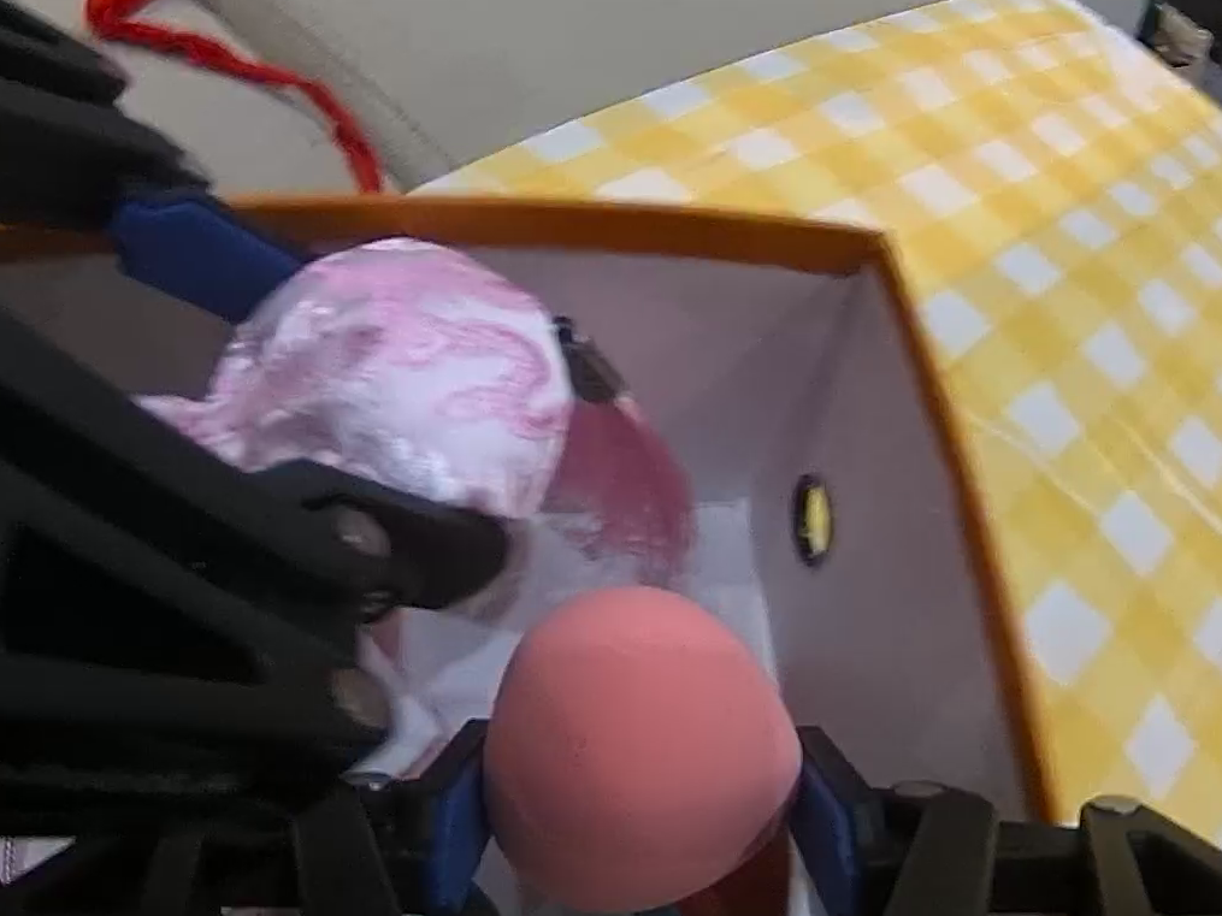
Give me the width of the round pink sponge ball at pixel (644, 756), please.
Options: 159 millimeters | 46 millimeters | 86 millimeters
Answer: 46 millimeters
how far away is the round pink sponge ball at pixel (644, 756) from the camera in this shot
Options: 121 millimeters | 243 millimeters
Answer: 121 millimeters
